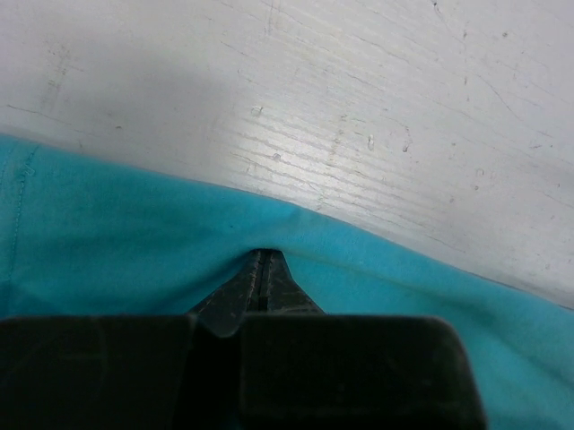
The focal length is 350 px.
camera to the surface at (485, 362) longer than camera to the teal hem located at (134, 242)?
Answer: yes
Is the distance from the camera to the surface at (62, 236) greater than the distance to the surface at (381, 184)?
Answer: no
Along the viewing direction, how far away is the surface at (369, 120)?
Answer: approx. 151 mm
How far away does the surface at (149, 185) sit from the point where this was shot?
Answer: approx. 135 mm
